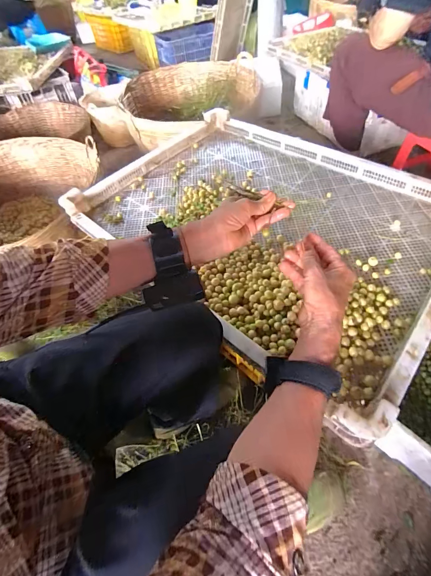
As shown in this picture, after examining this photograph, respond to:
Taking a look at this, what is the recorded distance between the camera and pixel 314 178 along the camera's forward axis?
79.8 cm

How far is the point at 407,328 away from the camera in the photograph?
0.512 m

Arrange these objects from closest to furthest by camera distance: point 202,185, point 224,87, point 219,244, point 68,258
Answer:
point 68,258 < point 219,244 < point 202,185 < point 224,87

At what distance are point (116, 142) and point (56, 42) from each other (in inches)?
38.94

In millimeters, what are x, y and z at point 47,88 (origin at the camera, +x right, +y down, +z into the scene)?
(-1001, -1197, 1716)

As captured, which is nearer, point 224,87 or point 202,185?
point 202,185

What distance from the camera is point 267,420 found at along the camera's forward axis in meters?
0.305

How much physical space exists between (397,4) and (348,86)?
0.786 feet

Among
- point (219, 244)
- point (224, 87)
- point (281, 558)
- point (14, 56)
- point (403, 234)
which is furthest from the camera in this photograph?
point (14, 56)

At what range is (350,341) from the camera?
1.627ft

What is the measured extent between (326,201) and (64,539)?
2.468 ft

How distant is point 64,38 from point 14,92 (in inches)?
29.77

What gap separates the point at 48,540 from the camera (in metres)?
0.316

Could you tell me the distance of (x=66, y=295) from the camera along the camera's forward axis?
0.328 meters

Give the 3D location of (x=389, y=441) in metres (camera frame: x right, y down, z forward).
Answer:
(0.352, 0.303, 0.627)

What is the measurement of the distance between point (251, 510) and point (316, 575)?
1.952 ft

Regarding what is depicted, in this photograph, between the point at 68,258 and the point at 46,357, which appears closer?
the point at 68,258

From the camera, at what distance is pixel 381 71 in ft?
2.964

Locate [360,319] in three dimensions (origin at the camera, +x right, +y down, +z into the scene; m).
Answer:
(0.248, 0.050, 0.513)

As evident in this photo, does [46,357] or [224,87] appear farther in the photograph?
[224,87]

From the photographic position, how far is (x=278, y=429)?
0.294 metres

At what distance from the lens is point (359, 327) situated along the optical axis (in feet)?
1.673

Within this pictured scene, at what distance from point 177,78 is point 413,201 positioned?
4.287 feet
